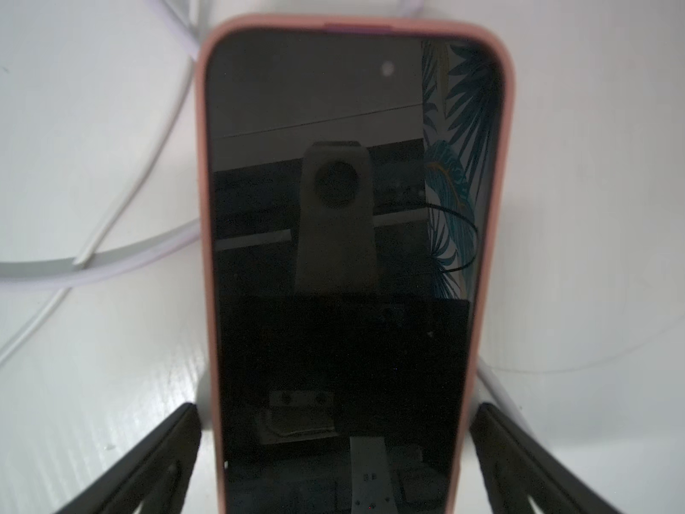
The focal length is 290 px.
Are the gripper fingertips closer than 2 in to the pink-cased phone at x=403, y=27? No
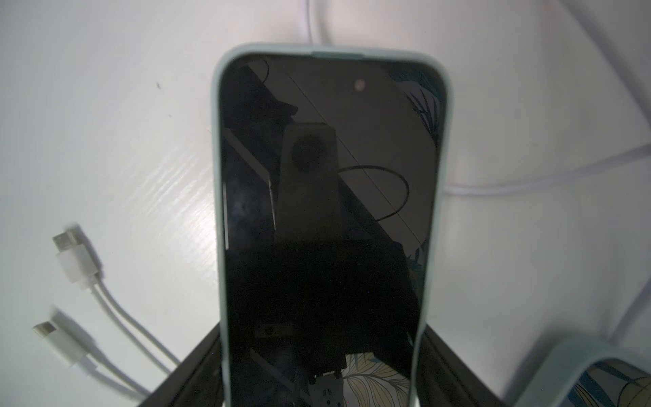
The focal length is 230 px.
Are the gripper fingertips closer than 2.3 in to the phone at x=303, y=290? Yes
